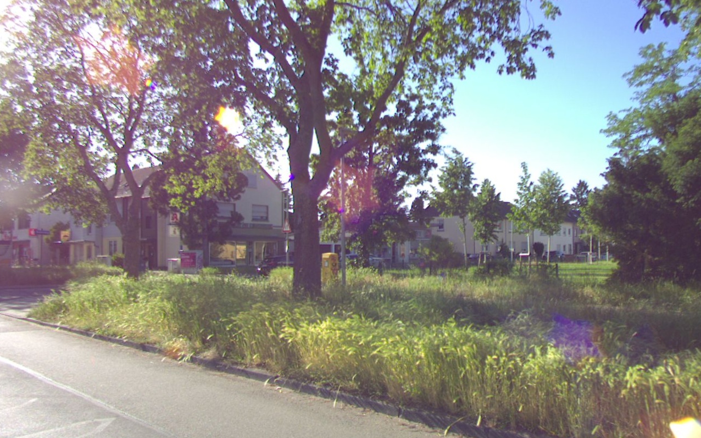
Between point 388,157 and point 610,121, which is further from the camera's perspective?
point 610,121

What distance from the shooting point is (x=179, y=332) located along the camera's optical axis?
9.17m

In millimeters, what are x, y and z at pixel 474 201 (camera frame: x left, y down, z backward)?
(-7349, -975, -31889)

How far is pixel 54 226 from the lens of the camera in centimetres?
6776

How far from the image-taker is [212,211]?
43565 millimetres

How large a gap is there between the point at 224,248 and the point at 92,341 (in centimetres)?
3382

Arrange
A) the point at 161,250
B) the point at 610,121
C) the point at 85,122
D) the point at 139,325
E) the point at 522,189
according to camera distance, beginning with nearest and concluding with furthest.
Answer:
the point at 139,325, the point at 85,122, the point at 522,189, the point at 610,121, the point at 161,250

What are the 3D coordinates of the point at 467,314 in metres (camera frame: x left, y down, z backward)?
(-1.87, 1.47, -8.58)

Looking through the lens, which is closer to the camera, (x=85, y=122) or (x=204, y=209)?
(x=85, y=122)

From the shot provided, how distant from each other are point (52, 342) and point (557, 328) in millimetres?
9132

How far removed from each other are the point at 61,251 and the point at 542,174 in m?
52.6

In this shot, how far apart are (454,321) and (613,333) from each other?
9.04 ft

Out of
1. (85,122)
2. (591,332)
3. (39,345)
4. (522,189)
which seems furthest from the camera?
(522,189)

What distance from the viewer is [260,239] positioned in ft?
161

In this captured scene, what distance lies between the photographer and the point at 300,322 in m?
7.44

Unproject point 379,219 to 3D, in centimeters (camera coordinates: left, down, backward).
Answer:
(-126, 0, -2327)

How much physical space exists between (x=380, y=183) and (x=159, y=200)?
20789 millimetres

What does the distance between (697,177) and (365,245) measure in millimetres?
12444

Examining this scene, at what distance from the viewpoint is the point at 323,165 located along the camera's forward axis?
427 inches

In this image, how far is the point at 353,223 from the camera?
2281 cm

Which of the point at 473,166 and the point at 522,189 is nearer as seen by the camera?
the point at 522,189

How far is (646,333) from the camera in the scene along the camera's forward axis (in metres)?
5.96

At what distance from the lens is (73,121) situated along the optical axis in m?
16.5
